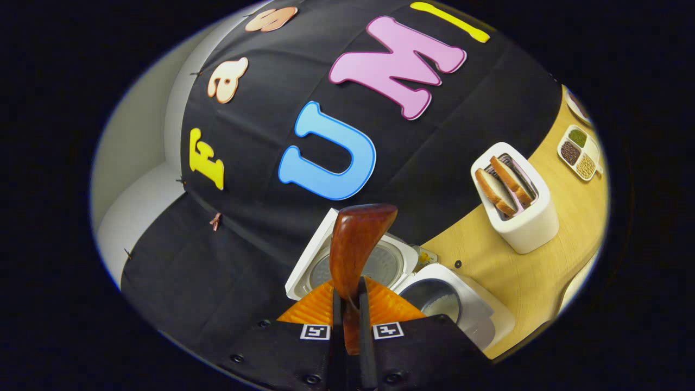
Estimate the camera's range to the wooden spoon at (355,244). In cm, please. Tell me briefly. The wooden spoon at (355,244) sits 9.1 cm from the camera.
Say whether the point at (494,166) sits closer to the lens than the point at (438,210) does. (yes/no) yes
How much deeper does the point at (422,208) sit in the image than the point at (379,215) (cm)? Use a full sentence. Seen from the camera, the point at (422,208) lies further off than the point at (379,215) by about 47.3 cm.
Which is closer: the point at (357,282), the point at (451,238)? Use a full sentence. Of the two, the point at (357,282) and the point at (451,238), the one nearest the camera is the point at (357,282).
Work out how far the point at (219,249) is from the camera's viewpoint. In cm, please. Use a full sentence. The estimated depth of the point at (219,249) from the camera is 76.9 cm.
